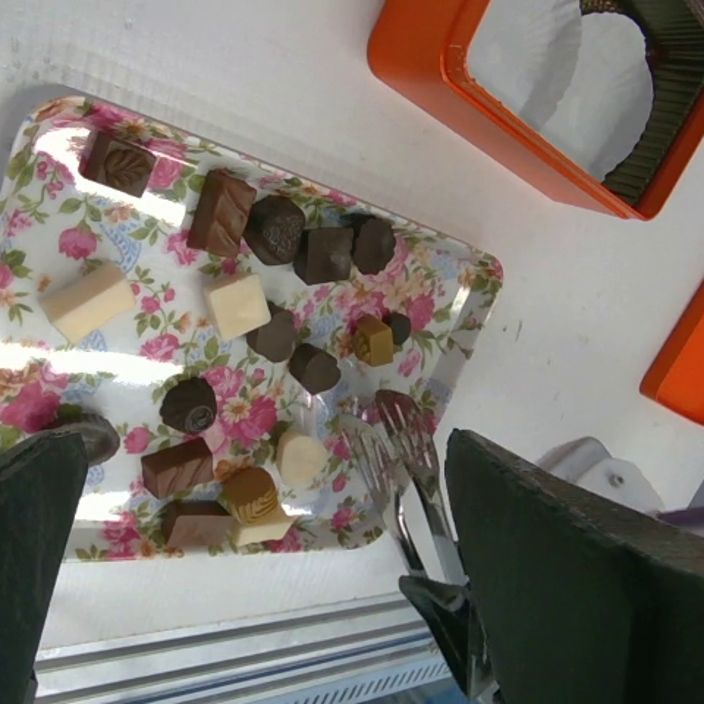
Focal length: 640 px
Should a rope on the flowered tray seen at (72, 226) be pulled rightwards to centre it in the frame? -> yes
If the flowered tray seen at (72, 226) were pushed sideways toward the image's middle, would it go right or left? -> right
